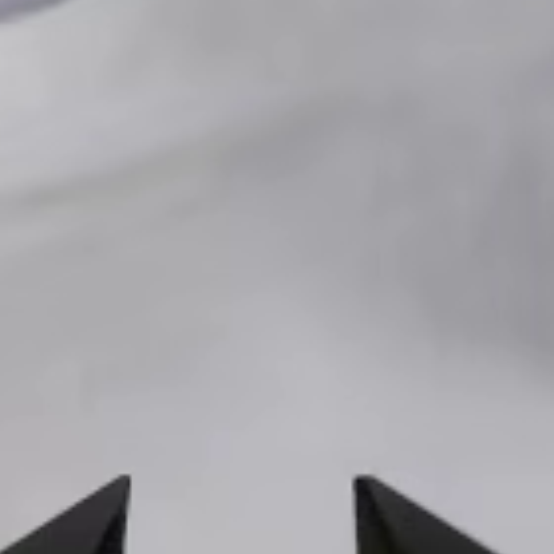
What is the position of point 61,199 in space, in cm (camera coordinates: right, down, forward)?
(-6.6, -2.4, 27.7)

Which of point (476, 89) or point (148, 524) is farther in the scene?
point (148, 524)

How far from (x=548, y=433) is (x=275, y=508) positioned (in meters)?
0.093

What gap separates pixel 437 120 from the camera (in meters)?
0.187

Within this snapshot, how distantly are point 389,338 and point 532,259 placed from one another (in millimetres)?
42

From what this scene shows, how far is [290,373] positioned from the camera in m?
0.237

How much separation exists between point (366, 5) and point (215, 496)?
0.505ft

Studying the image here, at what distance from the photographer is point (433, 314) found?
0.666ft

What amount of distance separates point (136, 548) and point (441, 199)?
7.13 inches

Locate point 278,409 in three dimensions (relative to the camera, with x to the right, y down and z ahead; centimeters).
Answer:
(0.1, 3.6, 24.5)

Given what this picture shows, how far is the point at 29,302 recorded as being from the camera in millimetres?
305

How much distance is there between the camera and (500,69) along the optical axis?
6.90 inches

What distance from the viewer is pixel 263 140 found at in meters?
0.217

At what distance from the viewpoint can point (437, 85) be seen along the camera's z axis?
18.4 cm

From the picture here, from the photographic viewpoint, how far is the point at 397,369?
0.705ft

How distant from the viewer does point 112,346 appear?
28.4 centimetres

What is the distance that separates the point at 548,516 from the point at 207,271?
0.344 ft

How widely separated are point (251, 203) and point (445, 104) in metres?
0.060

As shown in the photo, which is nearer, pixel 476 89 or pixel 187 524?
pixel 476 89

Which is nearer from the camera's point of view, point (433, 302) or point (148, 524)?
point (433, 302)

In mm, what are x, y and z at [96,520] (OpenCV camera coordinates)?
(-33, 45, 162)
